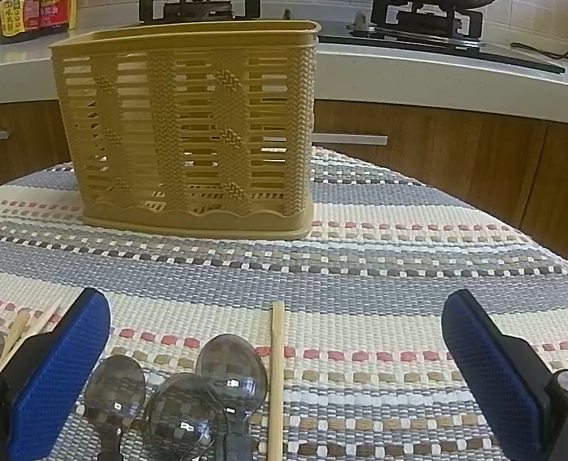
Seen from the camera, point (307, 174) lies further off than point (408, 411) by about 3.8 in.
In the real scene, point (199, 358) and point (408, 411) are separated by 4.3 in, point to point.
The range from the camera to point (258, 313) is 9.2 in.
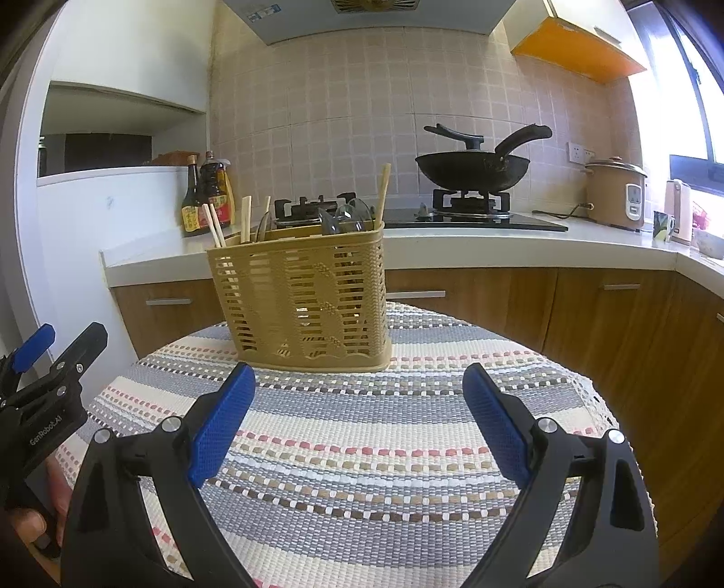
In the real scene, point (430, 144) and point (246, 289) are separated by 34.5 in, point to point.
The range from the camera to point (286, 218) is 28.2 in.
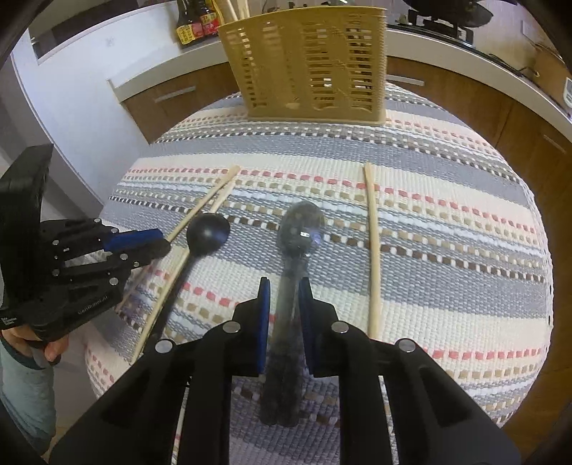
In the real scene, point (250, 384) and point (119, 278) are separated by 4.6 in, point to point.
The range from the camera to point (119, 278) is 4.8 in.
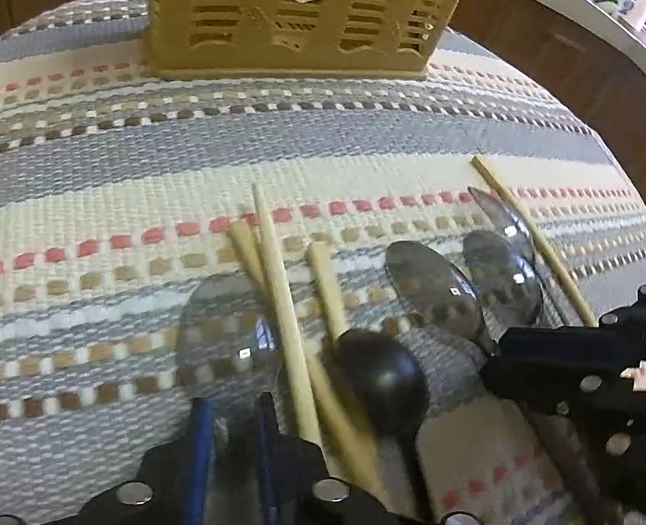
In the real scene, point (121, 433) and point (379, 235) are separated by 5.0 in, point to point.
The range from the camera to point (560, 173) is 10.8 in.
